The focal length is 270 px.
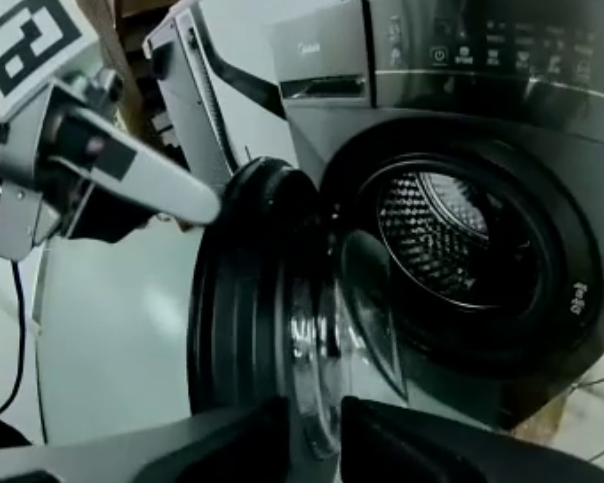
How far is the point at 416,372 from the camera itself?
1.969 feet

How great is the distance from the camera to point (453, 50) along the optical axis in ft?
0.712

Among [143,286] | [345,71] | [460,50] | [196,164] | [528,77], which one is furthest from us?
[143,286]

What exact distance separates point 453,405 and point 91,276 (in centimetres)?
215.9

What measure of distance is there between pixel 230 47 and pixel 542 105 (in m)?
0.704

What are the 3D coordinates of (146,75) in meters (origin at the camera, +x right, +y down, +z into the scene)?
(-1.024, -1.107, 1.537)

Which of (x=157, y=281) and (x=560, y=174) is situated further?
(x=157, y=281)

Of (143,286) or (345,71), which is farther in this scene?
(143,286)

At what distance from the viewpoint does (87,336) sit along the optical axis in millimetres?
1162

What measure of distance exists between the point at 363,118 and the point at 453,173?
0.457ft

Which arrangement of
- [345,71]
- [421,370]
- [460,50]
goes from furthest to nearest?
[421,370], [345,71], [460,50]

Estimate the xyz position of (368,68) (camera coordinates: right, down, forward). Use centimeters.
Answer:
(7.7, -21.2, 29.7)

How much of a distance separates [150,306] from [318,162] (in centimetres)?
119.6

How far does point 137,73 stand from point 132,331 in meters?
1.549

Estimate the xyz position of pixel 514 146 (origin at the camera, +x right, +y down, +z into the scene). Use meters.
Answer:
(0.212, -0.102, 0.224)

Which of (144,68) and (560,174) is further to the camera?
(144,68)

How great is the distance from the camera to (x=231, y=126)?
30.11 inches

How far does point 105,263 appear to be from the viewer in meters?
1.701

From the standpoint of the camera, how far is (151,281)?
55.19 inches

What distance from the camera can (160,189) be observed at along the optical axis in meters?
0.147

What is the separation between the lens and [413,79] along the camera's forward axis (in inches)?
10.50

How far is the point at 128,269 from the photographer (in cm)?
156.8

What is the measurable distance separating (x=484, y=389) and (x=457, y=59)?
61.2 centimetres
